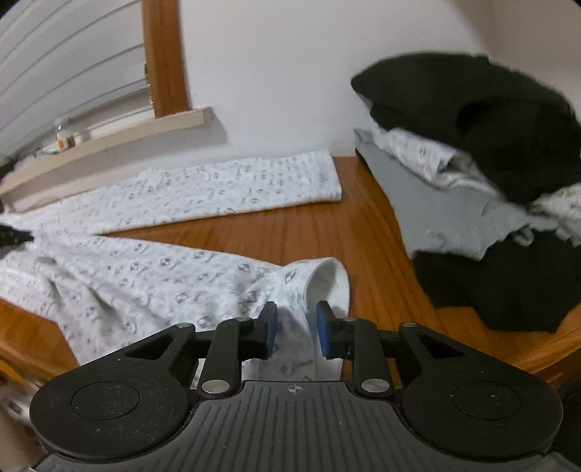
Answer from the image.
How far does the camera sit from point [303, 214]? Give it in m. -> 0.281 meters
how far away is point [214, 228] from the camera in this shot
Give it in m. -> 0.270 meters
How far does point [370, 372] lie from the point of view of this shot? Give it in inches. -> 2.5 inches
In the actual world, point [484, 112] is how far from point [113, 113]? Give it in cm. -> 68.6 centimeters
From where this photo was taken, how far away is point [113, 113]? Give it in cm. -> 47.0 centimeters
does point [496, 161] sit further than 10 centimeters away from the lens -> yes
